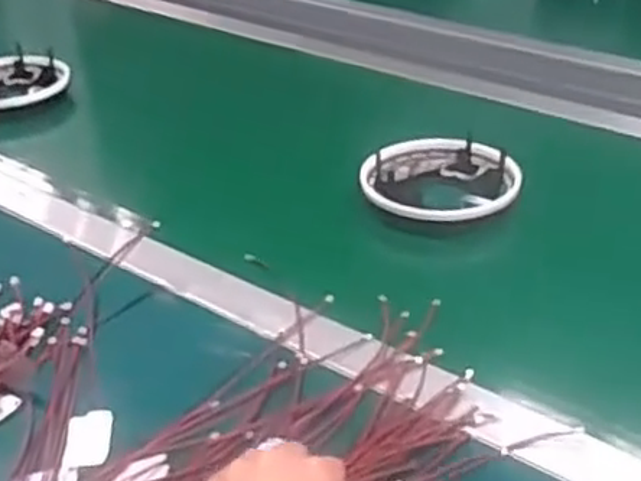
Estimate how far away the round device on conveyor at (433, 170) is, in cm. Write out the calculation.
Edges: (358, 179), (523, 179)
True size ≈ 14.3 cm
Size in the image = 523 - 358 = 165 px
Focal length ≈ 920 px
Depth = focal length × true size / size in the image = 920 × 14.3 / 165 = 79.7 cm
